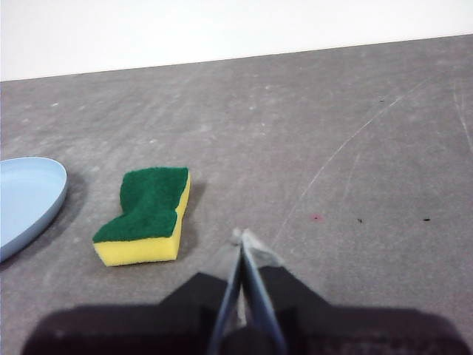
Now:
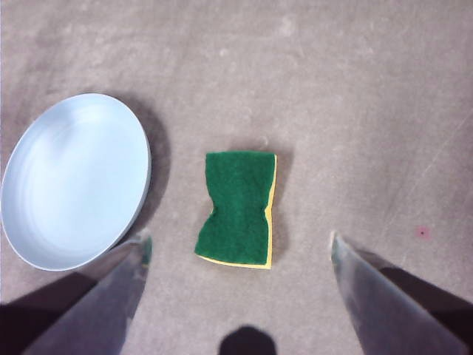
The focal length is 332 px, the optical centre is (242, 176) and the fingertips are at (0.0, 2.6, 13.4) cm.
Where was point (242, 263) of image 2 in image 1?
[145, 237]
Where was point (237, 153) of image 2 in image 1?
[154, 168]
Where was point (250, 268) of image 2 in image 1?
[154, 260]
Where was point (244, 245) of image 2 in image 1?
[150, 220]
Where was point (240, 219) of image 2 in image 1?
[149, 205]
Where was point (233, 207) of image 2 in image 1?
[143, 202]
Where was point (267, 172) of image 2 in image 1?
[181, 179]
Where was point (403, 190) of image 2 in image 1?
[296, 195]
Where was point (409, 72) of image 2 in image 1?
[290, 140]
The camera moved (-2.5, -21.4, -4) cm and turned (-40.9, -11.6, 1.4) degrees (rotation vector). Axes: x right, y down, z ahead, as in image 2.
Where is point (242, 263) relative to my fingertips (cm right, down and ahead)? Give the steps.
Same point in image 1: (145, 237)
Lens distortion: small
With the camera's turn undone = (145, 237) rotated by (40.9, 11.6, -1.4) degrees = (208, -16)
Disparity in y = -16 - 263 = -279 px
Pixels from centre = -16 - 176 = -192 px
Depth = (focal length * move down - pixels from centre * move ahead) / disparity = (332 * (-21.4) - (-192) * (-4)) / (-279) = (-7104.8 - 768) / (-279) = -7872.8 / (-279) = 28.2 cm
Right of the camera = (x - centre x) * depth / focal length = (242 - 242) * 28.2 / 332 = 0.0 cm
Down from the camera = (y - centre y) * depth / focal length = (263 - 176) * 28.2 / 332 = 7.4 cm
Offset = (right, down, depth) - fingertips = (0.0, 7.4, 28.2) - (0.0, 2.6, 13.4) = (0.0, 4.8, 14.8) cm
Would closing now pinch that exact spot? no
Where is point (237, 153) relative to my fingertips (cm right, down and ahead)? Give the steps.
Same point in image 1: (154, 168)
Lens distortion: small
With the camera's turn undone = (154, 168) rotated by (40.9, 11.6, -1.4) degrees = (205, -118)
Disparity in y = -118 - 153 = -271 px
Pixels from centre = -118 - 176 = -294 px
Depth = (focal length * move down - pixels from centre * move ahead) / disparity = (332 * (-21.4) - (-294) * (-4)) / (-271) = (-7104.8 - 1176) / (-271) = -8280.8 / (-271) = 30.6 cm
Right of the camera = (x - centre x) * depth / focal length = (237 - 242) * 30.6 / 332 = -0.5 cm
Down from the camera = (y - centre y) * depth / focal length = (153 - 176) * 30.6 / 332 = -2.1 cm
Offset = (right, down, depth) - fingertips = (-0.5, -2.1, 30.6) - (0.0, 2.6, 13.4) = (-0.5, -4.7, 17.2) cm
Would closing now pinch that exact spot? no
